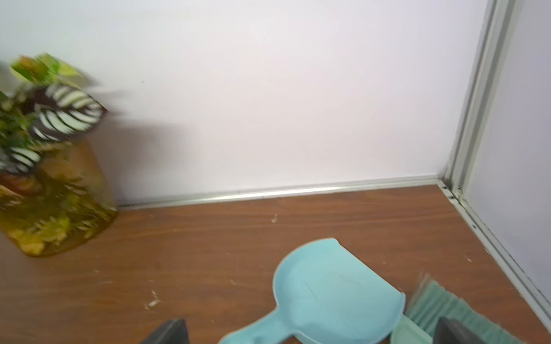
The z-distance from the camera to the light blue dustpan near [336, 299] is 30.8 centimeters.
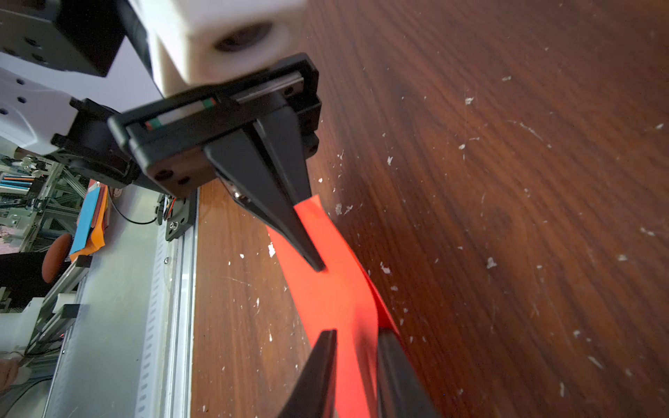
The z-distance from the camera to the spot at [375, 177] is 18.7 centimeters.
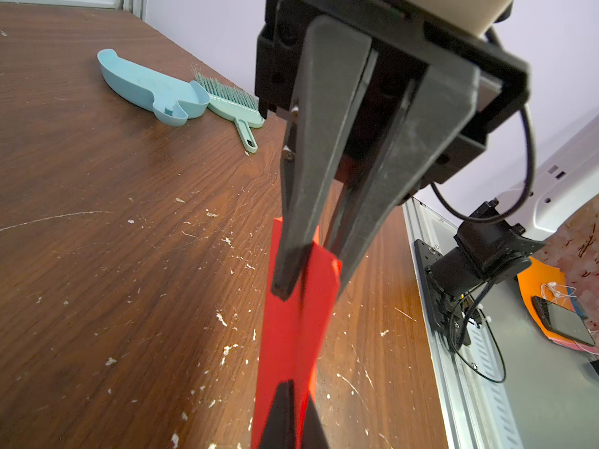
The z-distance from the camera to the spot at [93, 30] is 40.9 centimeters.
